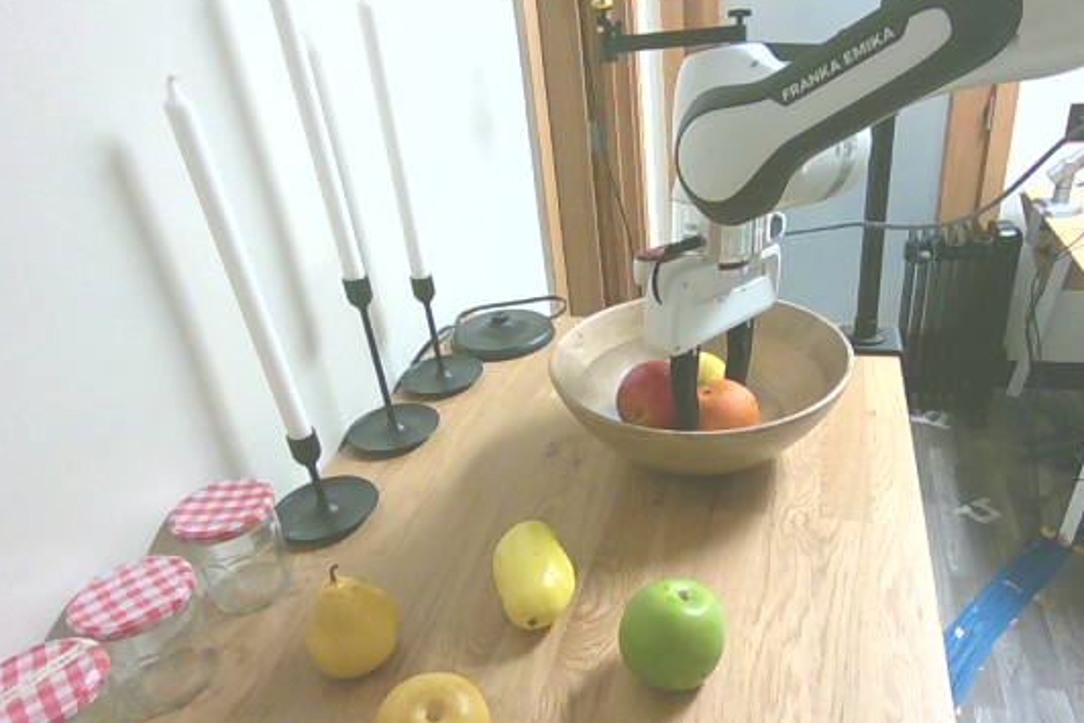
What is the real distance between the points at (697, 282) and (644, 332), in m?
0.06
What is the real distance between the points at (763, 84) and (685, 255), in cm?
18.9
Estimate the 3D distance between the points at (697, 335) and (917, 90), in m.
0.29
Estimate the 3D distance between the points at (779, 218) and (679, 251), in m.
0.14
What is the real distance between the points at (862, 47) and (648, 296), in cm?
27.2
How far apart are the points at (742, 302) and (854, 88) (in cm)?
29.4
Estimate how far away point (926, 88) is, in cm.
49.6
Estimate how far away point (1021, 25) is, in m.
0.47
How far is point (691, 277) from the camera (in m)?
0.70
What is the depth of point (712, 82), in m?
0.67
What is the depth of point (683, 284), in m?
0.69
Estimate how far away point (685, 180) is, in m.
0.60
